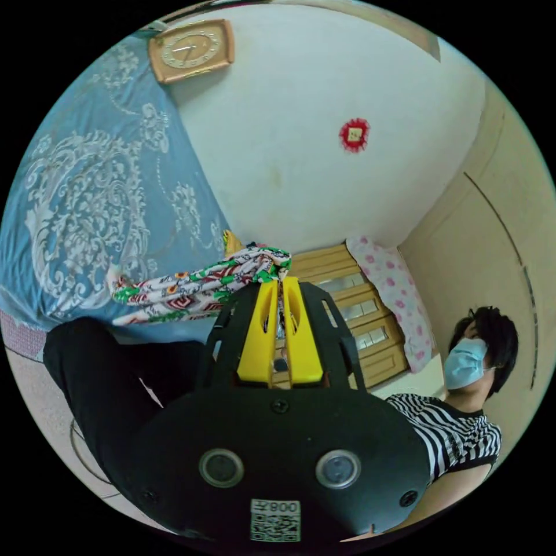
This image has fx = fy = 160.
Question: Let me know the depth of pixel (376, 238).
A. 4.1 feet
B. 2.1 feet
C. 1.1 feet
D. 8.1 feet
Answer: D

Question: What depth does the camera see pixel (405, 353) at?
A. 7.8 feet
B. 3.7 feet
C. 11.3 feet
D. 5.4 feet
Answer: D

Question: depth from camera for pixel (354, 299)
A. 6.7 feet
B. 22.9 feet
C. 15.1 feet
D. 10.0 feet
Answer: A

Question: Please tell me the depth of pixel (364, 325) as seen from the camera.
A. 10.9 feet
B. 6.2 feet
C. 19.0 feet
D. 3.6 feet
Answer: B

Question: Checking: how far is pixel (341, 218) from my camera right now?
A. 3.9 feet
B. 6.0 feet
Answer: B

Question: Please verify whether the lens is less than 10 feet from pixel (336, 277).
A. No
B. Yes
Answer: B

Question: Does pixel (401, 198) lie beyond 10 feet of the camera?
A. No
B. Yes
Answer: A

